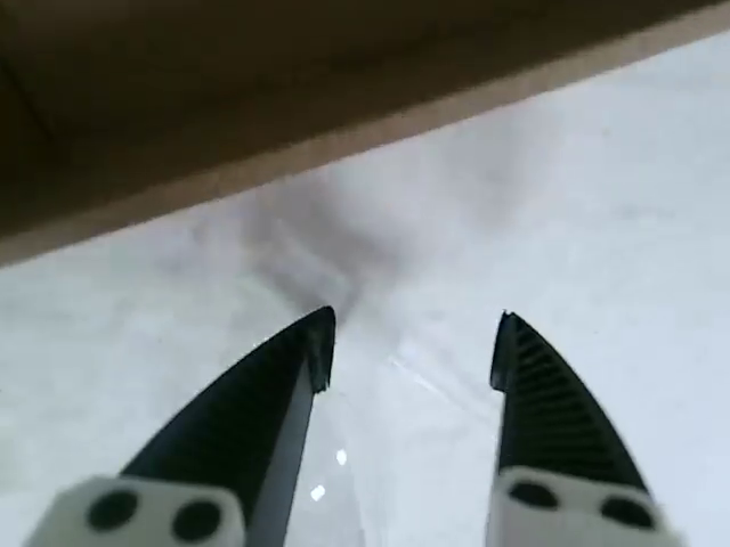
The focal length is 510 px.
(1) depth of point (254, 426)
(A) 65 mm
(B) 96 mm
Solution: B
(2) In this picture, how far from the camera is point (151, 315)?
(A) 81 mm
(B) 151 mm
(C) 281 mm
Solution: B
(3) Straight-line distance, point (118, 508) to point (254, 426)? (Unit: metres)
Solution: 0.027 m.
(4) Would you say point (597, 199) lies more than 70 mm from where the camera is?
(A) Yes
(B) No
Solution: A
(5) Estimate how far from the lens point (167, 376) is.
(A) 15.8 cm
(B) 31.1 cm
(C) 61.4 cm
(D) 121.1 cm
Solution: A
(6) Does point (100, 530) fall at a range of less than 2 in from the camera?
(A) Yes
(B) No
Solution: B
